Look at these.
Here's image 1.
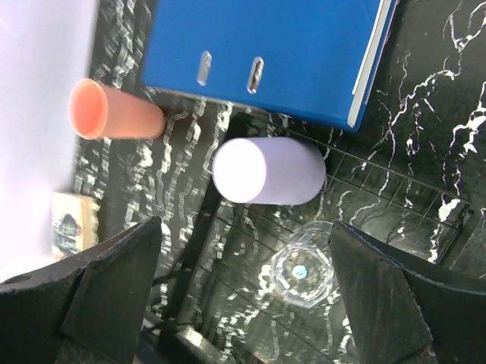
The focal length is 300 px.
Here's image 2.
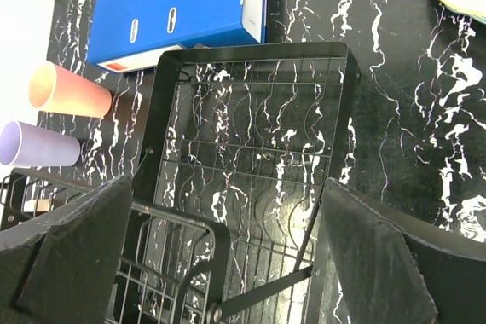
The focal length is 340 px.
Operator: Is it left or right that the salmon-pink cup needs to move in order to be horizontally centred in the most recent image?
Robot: right
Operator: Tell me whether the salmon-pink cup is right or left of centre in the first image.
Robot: left
